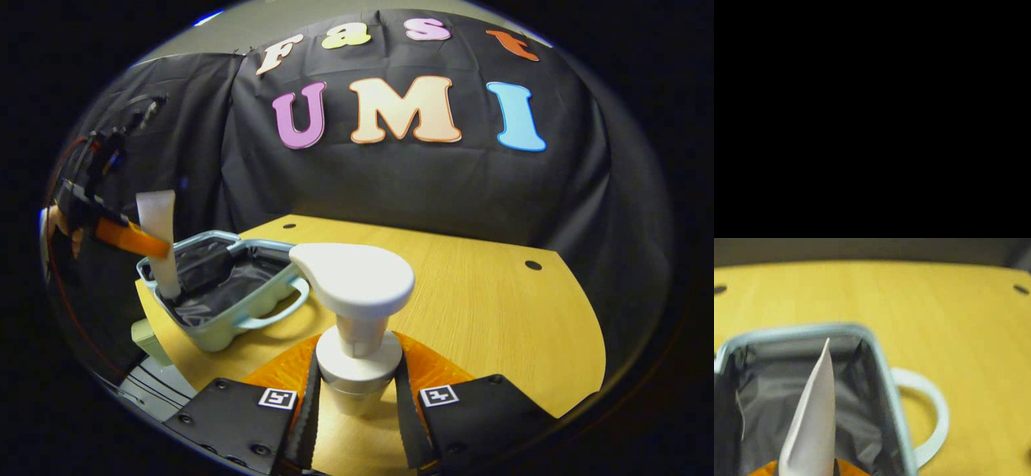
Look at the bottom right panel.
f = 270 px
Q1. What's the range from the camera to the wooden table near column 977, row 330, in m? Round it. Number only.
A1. 0.54

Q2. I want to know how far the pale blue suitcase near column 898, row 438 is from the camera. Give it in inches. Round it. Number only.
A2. 11

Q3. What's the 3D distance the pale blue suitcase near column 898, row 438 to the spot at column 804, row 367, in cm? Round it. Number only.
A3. 19

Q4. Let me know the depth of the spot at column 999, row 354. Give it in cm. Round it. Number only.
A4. 49

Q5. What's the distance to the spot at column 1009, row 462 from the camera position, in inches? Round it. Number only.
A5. 13

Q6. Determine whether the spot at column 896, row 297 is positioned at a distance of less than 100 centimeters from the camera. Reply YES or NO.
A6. YES

